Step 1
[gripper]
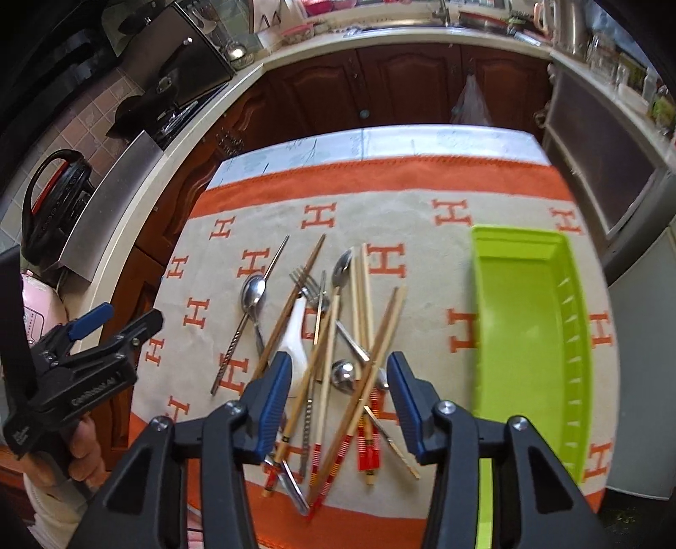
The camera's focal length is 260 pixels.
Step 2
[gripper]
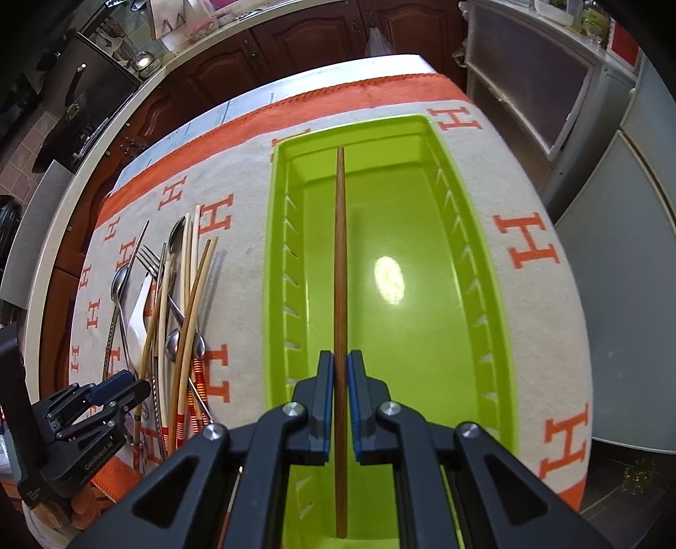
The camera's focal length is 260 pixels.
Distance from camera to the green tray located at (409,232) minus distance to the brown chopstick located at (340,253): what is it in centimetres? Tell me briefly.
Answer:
By about 3.8 cm.
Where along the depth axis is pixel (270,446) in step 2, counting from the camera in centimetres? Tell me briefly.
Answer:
Close to 6.2 cm.
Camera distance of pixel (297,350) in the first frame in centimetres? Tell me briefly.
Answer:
Approximately 25.3 cm.
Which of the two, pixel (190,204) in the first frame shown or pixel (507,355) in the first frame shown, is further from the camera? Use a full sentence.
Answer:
Pixel (190,204) in the first frame shown is the farther one.
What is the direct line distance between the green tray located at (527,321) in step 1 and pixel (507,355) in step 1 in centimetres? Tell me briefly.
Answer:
4.3 cm or so.
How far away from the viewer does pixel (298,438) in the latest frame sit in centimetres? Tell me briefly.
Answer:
The depth is 7.0 cm.
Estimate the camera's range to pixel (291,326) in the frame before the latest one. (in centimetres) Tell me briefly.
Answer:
Approximately 26.9 cm.
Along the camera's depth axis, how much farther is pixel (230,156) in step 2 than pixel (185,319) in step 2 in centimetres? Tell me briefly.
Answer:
Around 7.8 cm deeper.
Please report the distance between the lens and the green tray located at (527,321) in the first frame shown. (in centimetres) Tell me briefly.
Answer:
It's 21.1 cm away.
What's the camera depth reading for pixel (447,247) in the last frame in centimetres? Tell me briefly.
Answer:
Maybe 16.4 cm.
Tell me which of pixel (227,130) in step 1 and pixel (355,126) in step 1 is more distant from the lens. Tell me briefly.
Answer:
It's pixel (355,126) in step 1.
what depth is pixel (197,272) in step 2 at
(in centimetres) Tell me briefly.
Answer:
Its depth is about 19.3 cm.
